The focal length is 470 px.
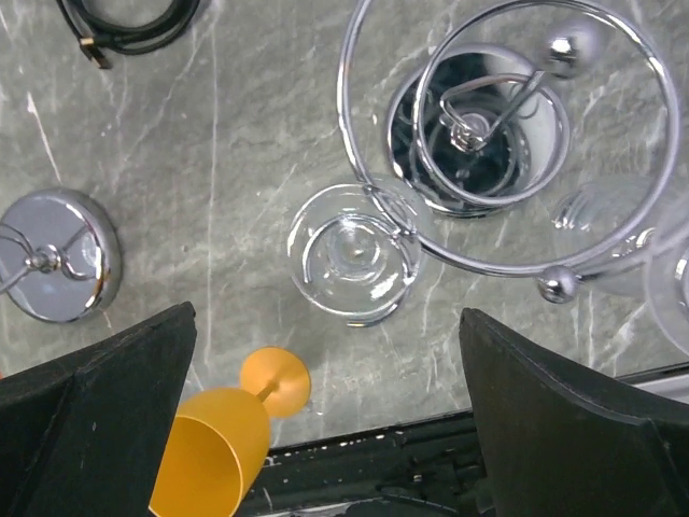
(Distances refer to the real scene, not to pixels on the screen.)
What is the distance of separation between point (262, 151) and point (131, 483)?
37.2 cm

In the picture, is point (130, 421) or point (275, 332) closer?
point (130, 421)

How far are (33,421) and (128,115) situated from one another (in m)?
0.46

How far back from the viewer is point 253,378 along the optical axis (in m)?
0.47

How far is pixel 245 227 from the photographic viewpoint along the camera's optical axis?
0.46m

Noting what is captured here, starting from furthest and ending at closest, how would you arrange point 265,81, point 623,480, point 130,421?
point 265,81
point 130,421
point 623,480

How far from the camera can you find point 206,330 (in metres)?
0.48

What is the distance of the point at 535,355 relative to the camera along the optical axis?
101 millimetres

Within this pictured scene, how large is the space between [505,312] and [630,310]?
10.2cm

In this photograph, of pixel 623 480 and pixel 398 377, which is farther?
pixel 398 377

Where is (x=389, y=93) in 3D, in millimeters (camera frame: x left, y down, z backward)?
(-39, -147, -414)

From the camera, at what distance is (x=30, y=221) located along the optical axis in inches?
19.07

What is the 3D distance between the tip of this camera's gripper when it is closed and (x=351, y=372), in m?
0.32

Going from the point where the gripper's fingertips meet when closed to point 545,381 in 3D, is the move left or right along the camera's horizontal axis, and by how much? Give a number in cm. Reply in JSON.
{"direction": "right", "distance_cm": 4.4}

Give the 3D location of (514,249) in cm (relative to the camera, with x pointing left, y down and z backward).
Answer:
(-14.8, -0.8, -41.0)

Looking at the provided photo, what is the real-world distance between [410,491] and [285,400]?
15.0 centimetres

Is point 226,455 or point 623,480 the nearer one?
point 623,480

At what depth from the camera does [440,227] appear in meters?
0.42

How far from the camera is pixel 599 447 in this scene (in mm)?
68

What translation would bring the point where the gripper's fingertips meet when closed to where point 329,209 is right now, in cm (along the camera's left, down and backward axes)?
(0.0, -3.9, -5.1)

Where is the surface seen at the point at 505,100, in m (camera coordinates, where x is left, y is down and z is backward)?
(-0.133, -0.131, -0.386)

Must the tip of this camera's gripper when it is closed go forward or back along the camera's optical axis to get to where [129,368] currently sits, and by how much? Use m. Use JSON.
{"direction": "back", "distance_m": 0.045}

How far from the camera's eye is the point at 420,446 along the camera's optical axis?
1.451ft

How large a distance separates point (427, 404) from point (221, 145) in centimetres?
31.8

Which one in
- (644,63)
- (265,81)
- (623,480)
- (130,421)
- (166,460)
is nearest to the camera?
(623,480)

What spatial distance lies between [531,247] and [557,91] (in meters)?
0.13

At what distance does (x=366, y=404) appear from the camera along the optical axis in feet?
1.50
